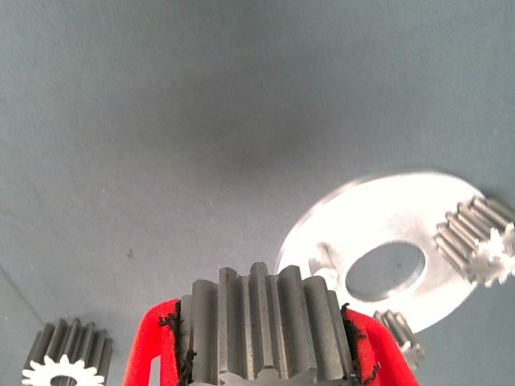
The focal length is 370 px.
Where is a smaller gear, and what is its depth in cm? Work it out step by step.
Position in the image: (65, 368)
Opposite edges: (30, 353), (107, 372)
Span in the image = sqrt((107 - 30)^2 + (372 - 353)^2) = 79 px
True span: about 4.8 cm
Depth = focal length * true span / span in the image = 370 * 4.8 / 79 = 22.5 cm
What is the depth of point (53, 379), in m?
0.23
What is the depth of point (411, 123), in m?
0.18
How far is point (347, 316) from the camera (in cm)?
8.4
